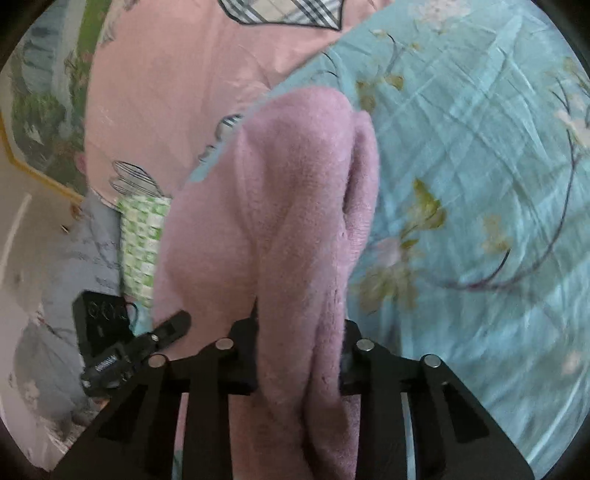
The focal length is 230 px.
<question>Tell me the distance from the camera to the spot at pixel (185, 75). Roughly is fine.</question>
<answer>It's about 250 mm away.</answer>
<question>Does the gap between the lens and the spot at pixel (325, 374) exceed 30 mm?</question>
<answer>yes</answer>
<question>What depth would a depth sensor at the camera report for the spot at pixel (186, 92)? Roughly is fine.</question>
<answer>That's 278 mm.</answer>
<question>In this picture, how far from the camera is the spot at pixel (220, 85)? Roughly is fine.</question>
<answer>Close to 276 mm.</answer>
